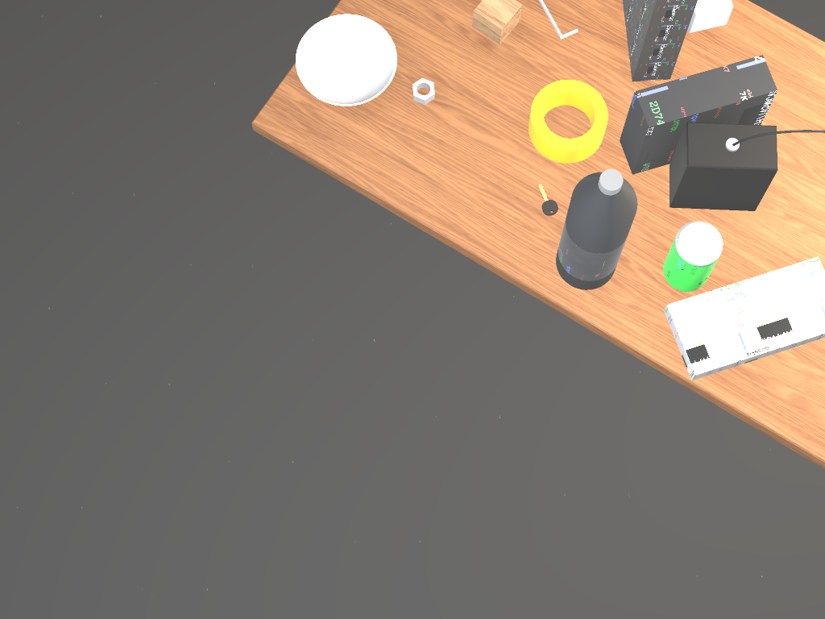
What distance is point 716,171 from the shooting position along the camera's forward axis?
7.465 ft

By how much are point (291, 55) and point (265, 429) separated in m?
0.75

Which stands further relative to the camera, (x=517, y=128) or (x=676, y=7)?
(x=517, y=128)

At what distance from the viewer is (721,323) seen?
91.69 inches

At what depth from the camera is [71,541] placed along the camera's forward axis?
2910mm

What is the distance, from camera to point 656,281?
7.804 ft

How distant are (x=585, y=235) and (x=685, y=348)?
0.848 ft

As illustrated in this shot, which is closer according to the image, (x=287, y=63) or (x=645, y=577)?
(x=645, y=577)

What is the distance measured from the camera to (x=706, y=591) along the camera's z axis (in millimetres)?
2887

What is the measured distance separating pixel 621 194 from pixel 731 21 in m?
0.53

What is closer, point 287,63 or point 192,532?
point 192,532

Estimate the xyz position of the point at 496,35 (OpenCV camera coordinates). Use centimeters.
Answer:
(12.7, -41.4, 247.2)

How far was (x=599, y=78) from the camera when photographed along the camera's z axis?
2478 mm

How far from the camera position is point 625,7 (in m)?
2.49

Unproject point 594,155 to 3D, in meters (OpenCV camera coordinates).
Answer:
(0.271, -0.230, 2.439)

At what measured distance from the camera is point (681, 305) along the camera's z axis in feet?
7.67

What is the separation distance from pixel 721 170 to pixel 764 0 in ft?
3.59
